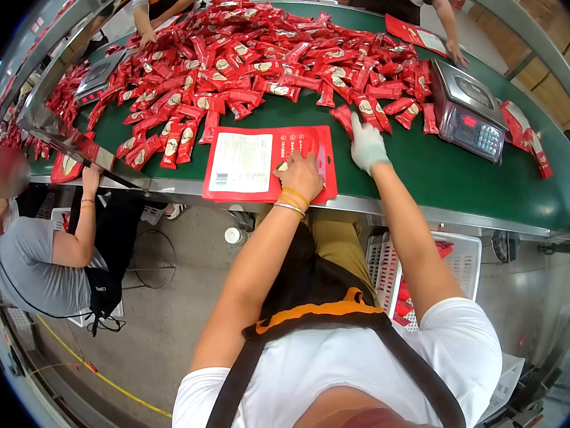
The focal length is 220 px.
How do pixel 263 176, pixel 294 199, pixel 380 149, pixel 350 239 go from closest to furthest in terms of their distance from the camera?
pixel 294 199 < pixel 380 149 < pixel 263 176 < pixel 350 239

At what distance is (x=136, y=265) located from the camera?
1147 millimetres

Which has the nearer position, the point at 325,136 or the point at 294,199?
the point at 294,199

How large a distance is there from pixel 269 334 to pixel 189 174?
1.474 feet

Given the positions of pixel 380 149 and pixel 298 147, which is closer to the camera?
pixel 380 149

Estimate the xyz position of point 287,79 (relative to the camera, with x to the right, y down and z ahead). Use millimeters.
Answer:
(2, -373, 526)

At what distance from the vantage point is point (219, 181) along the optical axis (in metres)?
0.511

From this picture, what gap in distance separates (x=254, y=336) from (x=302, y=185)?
0.927ft

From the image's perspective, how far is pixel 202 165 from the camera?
546mm

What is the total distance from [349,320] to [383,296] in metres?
0.633

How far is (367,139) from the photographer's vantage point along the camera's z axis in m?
0.457

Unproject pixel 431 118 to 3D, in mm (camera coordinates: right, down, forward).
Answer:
(450, -299, 522)

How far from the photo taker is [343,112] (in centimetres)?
51.0

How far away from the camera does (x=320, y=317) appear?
0.943ft

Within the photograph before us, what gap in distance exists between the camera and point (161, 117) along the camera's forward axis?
558mm

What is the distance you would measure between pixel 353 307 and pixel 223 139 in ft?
1.606

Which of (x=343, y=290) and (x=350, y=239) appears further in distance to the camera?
(x=350, y=239)

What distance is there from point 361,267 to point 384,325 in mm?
323

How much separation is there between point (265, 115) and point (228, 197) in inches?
10.26

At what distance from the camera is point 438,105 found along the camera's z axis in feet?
1.693

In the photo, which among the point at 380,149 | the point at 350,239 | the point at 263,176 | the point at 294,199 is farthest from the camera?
the point at 350,239

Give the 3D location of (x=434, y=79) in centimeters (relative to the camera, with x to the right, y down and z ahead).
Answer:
(50.8, -47.2, 51.7)

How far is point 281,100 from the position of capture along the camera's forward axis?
1.906 feet
